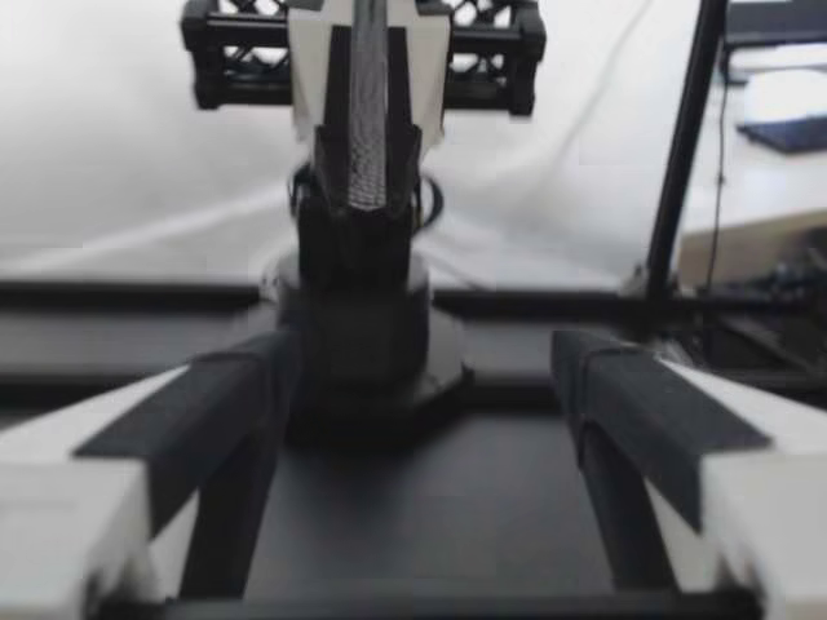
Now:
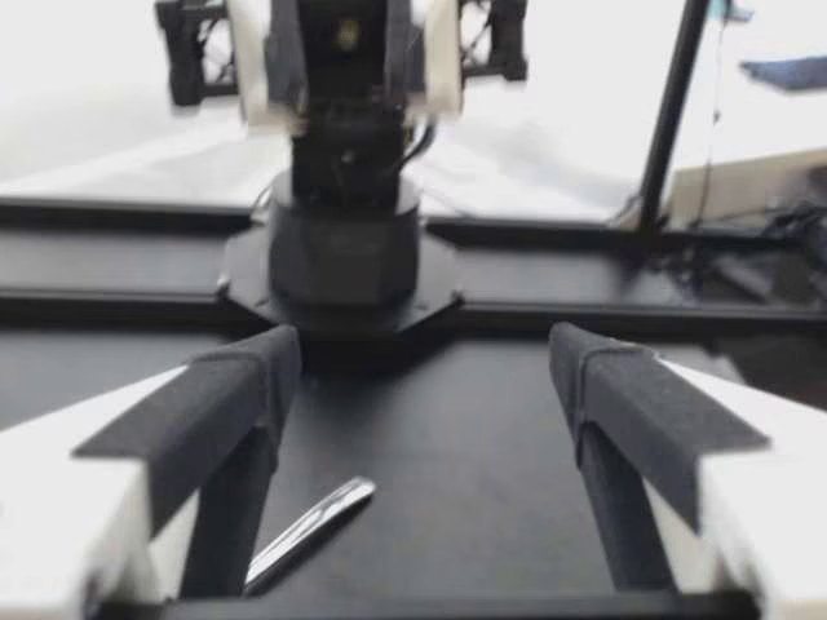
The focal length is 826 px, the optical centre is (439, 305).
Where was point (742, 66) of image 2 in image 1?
[740, 130]
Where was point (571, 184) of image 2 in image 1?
[578, 252]
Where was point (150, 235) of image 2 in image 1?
[157, 314]
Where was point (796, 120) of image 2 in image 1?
[799, 182]
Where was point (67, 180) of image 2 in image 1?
[75, 259]
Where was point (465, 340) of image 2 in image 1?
[476, 416]
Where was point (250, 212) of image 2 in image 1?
[257, 288]
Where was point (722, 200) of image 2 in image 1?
[730, 266]
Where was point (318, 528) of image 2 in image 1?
out of view
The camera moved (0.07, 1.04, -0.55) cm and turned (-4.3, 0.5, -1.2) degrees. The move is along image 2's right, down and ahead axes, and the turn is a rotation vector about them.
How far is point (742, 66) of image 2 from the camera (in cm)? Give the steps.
Same point in image 1: (740, 130)
Lens distortion: small
With the camera's turn undone = (740, 130) rotated by (4.3, -0.5, 1.2) degrees = (742, 71)
Shift in y = 71 − 66 = 5 px, too small to triangulate
Depth by eye ≈ 137.2 cm
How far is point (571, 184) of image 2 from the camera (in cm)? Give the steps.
Same point in image 1: (578, 252)
Lens distortion: small
With the camera's turn undone = (578, 252) rotated by (4.3, -0.5, 1.2) degrees = (573, 192)
Shift in y = 192 − 184 = 8 px, too small to triangulate
Depth by eye ≈ 91.5 cm
